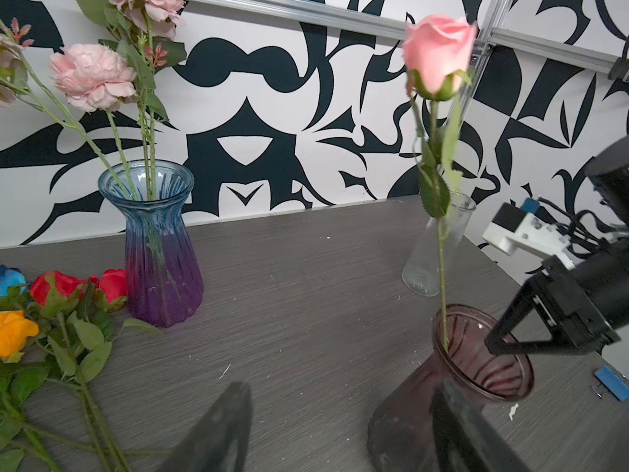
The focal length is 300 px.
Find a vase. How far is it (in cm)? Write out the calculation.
Position in the image: (163, 273)
Edge pixels: (140, 160), (180, 322)
Size in pixels = sqrt((180 - 140)**2 + (322 - 160)**2) = 167 px
Actual size ~ 22.9 cm
Distance from the camera = focal length * actual size / size in pixels = 300 * 22.9 / 167 = 41.1 cm
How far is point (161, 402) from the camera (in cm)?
39.1
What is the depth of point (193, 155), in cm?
61.5
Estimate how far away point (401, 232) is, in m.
0.821
